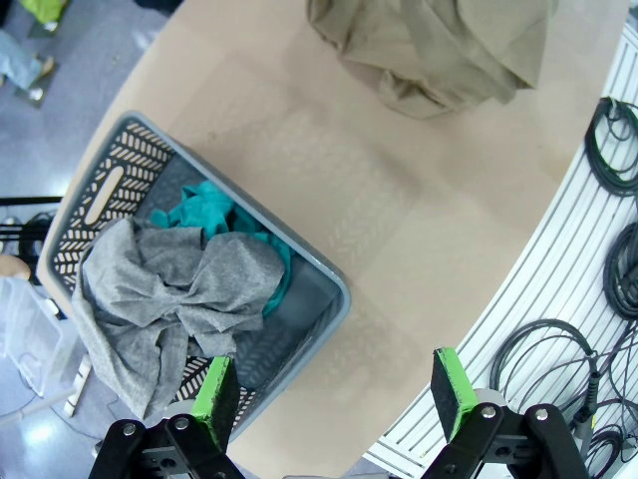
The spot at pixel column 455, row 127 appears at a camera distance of 0.403 meters.
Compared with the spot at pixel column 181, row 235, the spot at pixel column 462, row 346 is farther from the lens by 0.191 meters.
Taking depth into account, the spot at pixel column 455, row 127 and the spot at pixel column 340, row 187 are 0.159 meters apart.
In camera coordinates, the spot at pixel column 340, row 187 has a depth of 0.425 meters.
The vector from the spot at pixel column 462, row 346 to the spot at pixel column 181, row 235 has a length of 0.457 meters.
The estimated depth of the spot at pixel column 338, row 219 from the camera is 0.427 meters.
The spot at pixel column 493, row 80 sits 0.259 meters from the camera.
